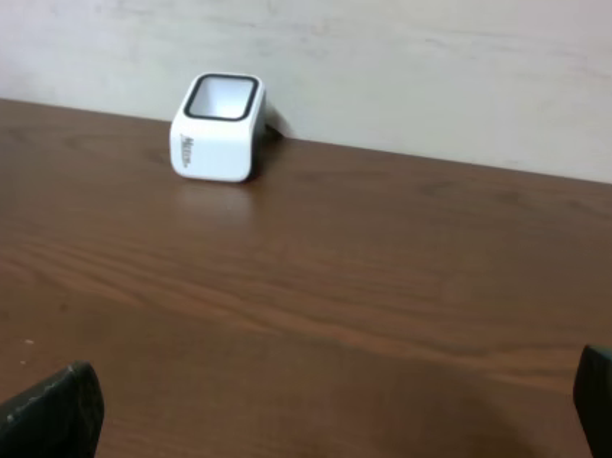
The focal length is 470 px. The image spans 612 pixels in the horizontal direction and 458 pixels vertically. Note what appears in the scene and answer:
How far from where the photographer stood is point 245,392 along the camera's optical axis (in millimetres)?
287

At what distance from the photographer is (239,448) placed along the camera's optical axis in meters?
0.256

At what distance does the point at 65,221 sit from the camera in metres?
0.441

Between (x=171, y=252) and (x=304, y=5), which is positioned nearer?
(x=171, y=252)

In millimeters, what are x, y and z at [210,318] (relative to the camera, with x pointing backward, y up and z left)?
(-340, -64, 68)

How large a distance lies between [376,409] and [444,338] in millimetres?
81

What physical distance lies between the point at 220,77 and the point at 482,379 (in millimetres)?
431

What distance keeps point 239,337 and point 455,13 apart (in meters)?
0.421

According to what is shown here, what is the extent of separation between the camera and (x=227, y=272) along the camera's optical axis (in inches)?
15.16

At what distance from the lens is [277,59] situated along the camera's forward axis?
1.926 ft

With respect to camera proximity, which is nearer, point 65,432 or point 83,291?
point 65,432

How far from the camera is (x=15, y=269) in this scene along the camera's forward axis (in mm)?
381

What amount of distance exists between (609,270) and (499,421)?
0.218 metres

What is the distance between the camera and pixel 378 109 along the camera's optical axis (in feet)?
1.920

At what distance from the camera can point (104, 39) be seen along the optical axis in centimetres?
63.5

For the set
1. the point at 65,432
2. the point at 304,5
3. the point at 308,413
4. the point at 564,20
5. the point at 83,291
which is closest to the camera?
the point at 65,432

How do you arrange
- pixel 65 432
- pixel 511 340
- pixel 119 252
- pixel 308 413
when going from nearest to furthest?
pixel 65 432, pixel 308 413, pixel 511 340, pixel 119 252

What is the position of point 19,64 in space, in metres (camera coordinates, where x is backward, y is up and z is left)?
(-0.690, 0.238, 0.412)

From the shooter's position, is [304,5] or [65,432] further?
[304,5]

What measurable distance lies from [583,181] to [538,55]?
0.167m

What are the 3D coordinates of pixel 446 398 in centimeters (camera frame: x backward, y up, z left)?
(-28.6, -10.5, -8.7)

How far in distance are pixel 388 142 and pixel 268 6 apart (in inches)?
8.67

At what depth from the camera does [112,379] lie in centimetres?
29.3
